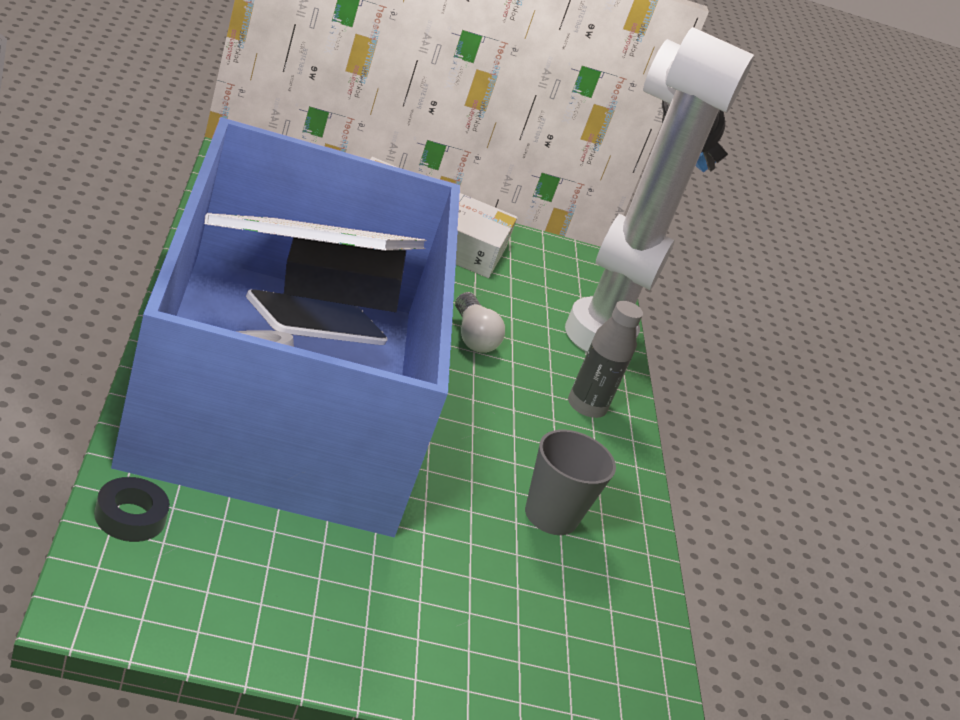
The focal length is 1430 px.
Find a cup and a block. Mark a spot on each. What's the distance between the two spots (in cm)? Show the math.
Cup: at (563, 493), depth: about 133.6 cm
Block: at (344, 273), depth: about 138.3 cm
Gap across the image: about 29.6 cm
Depth gap = 138.3 - 133.6 = 4.7 cm
Distance = sqrt(gap across the image^2 + depth gap^2) = sqrt(29.6^2 + 4.7^2) = 30.0 cm
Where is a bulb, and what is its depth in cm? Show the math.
Location: (479, 324)
Edges: (462, 337), (489, 309)
Span in pixels = sqrt((489 - 462)^2 + (337 - 309)^2) = 39 px
Actual span: about 4.3 cm
Distance = focal length * actual span / span in pixels = 1430 * 4.3 / 39 = 157.7 cm
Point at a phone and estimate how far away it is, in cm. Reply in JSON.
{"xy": [316, 318], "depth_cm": 138.8}
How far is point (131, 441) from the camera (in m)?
1.245
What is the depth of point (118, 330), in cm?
275.5
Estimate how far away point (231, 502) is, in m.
1.274
